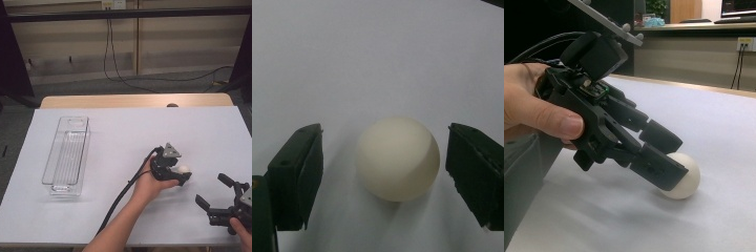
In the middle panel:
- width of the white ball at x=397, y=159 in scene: 33 mm.
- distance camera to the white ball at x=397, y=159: 81 mm.
